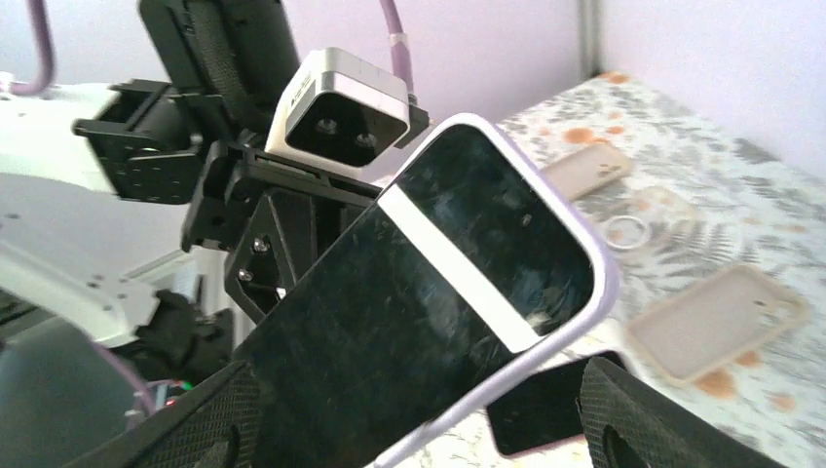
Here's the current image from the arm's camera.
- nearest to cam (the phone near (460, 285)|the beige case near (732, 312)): the phone
